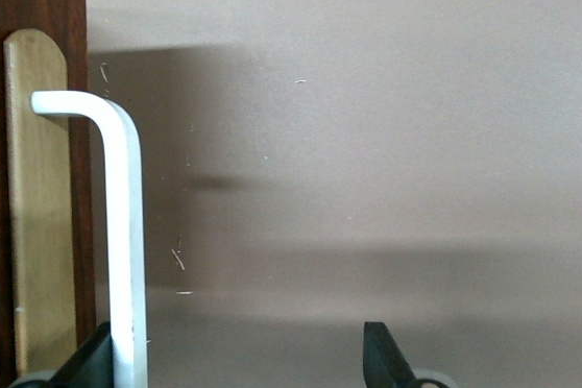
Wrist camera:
end effector aim correction toward the white handle at 116,126 (centimetres; count right and down as positive) = [-4.0, -8.2]
